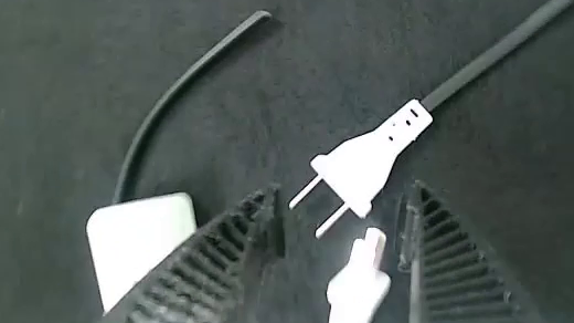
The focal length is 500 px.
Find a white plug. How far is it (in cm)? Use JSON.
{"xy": [360, 287], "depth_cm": 15.0}
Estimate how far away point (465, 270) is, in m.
0.100
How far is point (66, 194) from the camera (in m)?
0.198
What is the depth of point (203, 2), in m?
0.187
